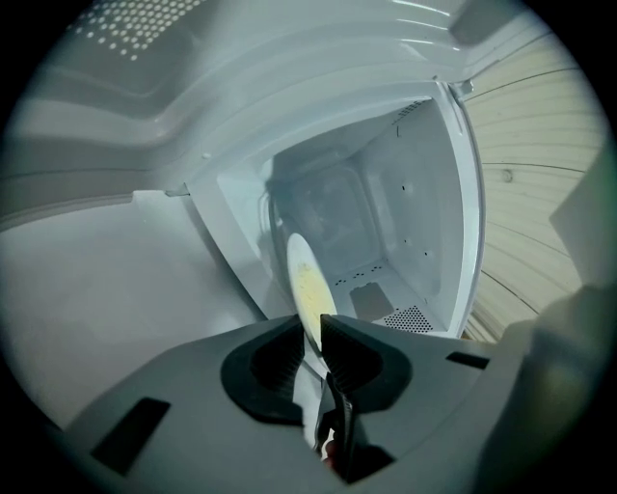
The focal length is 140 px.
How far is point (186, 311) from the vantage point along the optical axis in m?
0.075

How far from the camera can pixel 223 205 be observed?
94 millimetres

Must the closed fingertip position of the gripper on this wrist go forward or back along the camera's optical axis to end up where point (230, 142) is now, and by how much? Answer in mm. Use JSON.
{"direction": "back", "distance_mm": 44}

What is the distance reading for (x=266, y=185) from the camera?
0.175 meters

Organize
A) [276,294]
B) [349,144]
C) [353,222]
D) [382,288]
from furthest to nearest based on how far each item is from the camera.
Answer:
[353,222] → [382,288] → [349,144] → [276,294]

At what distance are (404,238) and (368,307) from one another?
149 millimetres

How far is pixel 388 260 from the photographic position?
1.126 feet

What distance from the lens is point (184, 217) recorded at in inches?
3.81

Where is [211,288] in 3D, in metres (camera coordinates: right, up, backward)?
(-0.079, -0.036, -0.102)

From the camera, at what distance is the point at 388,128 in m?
0.131

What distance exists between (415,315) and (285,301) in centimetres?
22.5

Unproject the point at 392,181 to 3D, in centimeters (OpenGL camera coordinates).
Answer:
(13.3, 10.0, -20.0)

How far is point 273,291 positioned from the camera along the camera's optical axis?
0.119 metres

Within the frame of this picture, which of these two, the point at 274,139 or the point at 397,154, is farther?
the point at 397,154

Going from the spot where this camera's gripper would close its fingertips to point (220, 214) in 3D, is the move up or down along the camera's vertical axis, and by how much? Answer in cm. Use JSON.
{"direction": "up", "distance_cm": 7.6}

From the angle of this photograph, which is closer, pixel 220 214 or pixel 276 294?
pixel 220 214

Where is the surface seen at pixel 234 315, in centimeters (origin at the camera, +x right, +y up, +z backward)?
(-6.6, -6.3, -11.4)

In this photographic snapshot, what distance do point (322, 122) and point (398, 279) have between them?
329 millimetres

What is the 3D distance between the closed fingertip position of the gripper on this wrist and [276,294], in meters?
0.039

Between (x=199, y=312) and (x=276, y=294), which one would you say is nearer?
(x=199, y=312)

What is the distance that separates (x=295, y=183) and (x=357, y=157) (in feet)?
0.479

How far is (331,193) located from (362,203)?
0.080 meters

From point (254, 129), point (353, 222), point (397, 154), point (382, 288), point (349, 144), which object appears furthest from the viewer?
point (353, 222)

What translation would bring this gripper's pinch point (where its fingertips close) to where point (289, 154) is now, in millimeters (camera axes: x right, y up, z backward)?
(-33, 171, -61)

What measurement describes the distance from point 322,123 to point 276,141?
0.110ft

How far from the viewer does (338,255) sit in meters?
0.380

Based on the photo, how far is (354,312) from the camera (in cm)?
26.7
